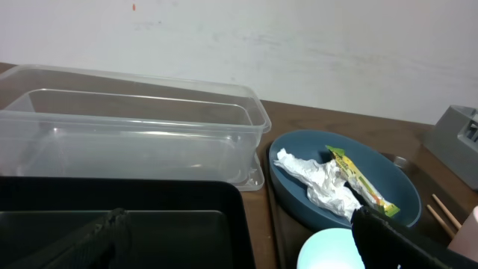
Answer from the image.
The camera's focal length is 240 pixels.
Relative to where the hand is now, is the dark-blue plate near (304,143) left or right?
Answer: Right.
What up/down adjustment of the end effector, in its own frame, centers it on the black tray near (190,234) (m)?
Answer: Down: 0.142 meters.
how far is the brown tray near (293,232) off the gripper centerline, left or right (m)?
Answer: Right: 0.063 meters.
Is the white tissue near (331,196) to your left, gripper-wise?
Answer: No.
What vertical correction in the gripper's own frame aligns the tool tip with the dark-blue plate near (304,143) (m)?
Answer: Down: 0.119 meters.
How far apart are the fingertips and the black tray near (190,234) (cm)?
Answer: 19.3 centimeters.
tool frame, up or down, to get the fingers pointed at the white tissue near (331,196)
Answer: Down.
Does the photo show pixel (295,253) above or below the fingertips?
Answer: Below.
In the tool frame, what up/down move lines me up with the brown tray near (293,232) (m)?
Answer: Down: 0.160 meters.
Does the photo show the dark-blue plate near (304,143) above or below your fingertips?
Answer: Above.
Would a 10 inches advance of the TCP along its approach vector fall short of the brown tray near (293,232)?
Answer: No.
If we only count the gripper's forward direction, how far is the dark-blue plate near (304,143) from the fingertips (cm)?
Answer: 28.9 centimeters.
